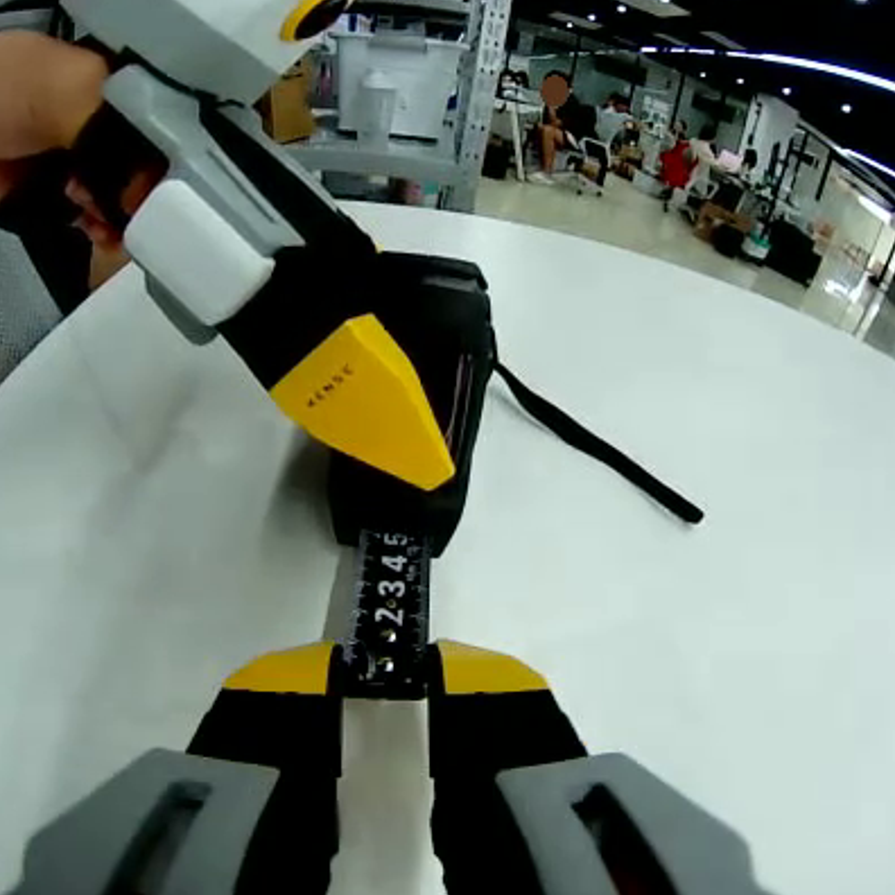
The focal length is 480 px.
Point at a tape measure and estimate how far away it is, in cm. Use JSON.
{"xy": [387, 640], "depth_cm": 11.5}
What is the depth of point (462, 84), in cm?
88.5
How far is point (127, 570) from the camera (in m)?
0.149
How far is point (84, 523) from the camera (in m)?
0.159
